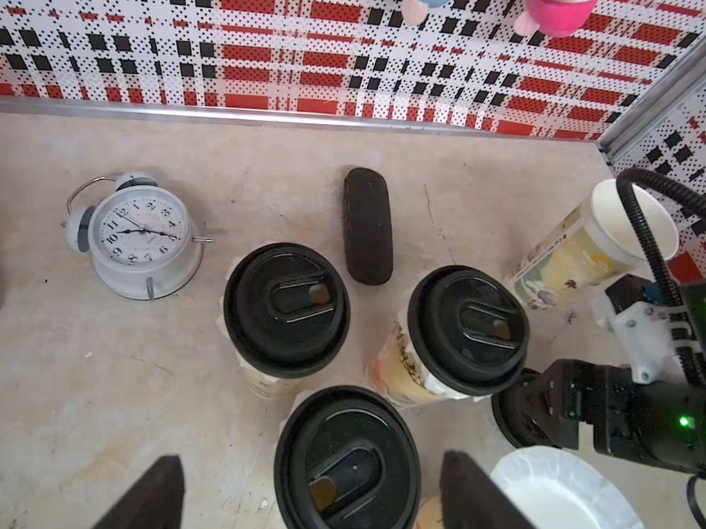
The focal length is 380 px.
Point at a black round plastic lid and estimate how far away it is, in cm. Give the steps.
Location: (348, 479)
Endpoints: (274, 477), (420, 477)
Size in the image = 420 - 274 = 146 px
Real size ~ 8.2 cm
Distance = focal length * real size / size in the image = 380 * 8.2 / 146 = 21.3 cm
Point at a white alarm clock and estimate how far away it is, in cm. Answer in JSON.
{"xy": [141, 239], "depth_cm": 40.9}
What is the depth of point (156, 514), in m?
0.079
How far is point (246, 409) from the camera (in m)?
0.389
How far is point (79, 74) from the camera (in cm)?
54.1
